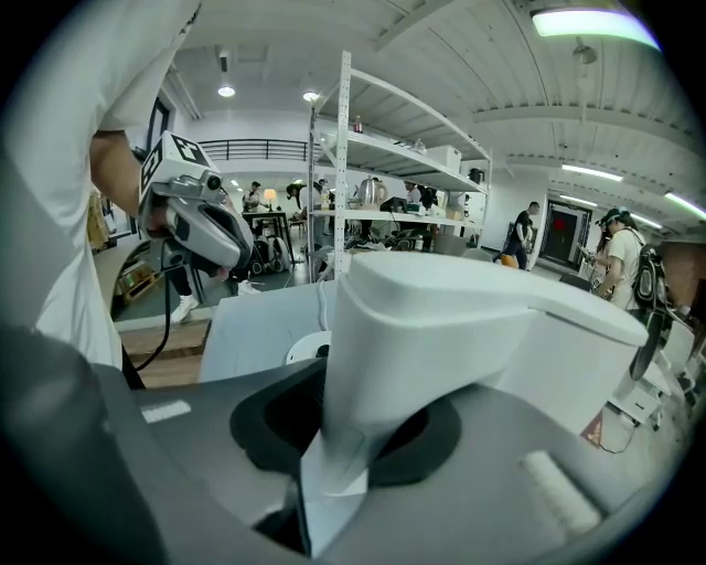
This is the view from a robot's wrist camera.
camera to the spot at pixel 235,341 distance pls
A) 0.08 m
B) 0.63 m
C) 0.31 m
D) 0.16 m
C) 0.31 m
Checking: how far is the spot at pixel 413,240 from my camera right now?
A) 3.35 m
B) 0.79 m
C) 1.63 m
C) 1.63 m
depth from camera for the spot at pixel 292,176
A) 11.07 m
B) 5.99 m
B) 5.99 m
